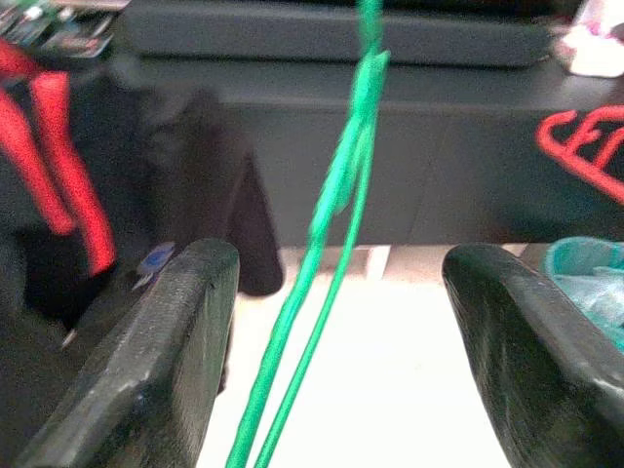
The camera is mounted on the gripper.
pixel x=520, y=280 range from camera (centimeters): 7.2
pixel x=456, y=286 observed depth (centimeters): 9.2
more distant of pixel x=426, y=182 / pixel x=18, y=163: pixel x=426, y=182
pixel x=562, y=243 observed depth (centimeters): 86.6
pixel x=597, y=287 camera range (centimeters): 84.2
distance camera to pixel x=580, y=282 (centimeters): 86.8
